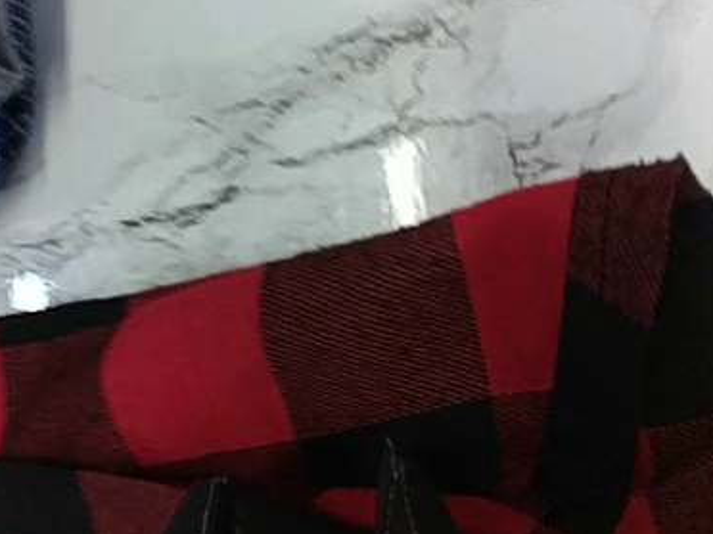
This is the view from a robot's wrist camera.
distance from fingertips to the red cloth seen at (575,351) (inches) ... 2
